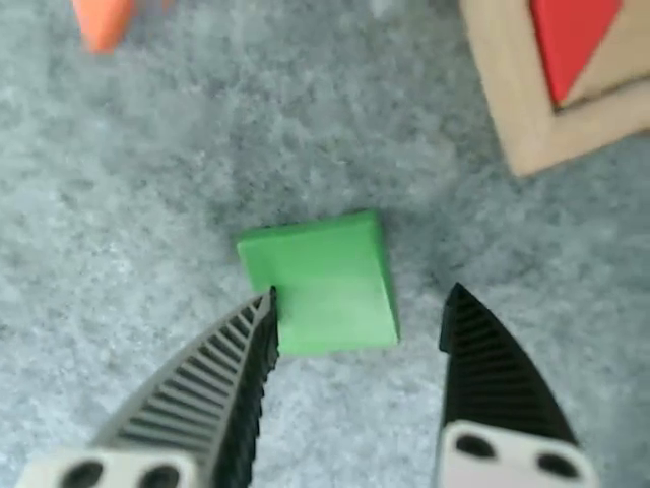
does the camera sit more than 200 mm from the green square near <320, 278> No
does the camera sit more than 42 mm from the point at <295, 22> Yes
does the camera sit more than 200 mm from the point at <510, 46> No
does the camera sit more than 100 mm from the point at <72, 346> Yes
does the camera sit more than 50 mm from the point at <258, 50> Yes
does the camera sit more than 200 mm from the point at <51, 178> No
